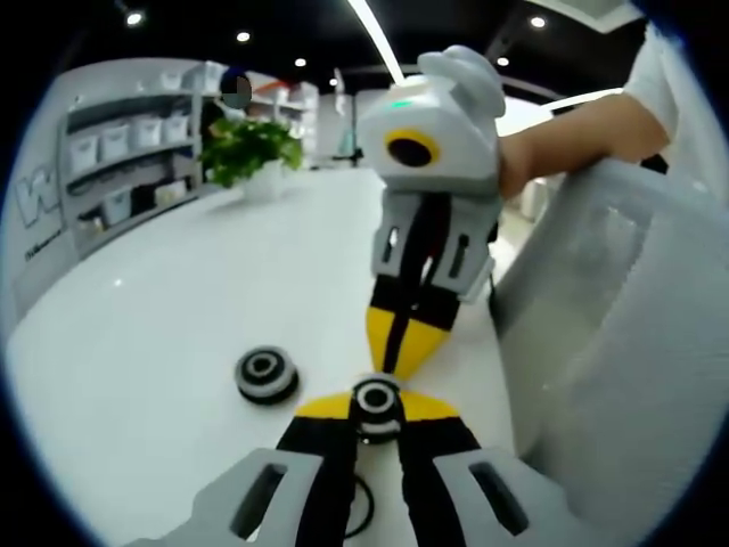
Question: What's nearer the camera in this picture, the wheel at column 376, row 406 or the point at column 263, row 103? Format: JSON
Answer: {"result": "wheel at column 376, row 406"}

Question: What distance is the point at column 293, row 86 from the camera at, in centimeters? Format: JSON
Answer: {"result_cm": 295.3}

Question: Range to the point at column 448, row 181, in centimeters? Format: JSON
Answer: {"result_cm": 12.2}

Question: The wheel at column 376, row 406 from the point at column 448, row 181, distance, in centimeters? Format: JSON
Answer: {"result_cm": 13.1}

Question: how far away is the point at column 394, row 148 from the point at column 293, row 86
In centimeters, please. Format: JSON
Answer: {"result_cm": 450.3}

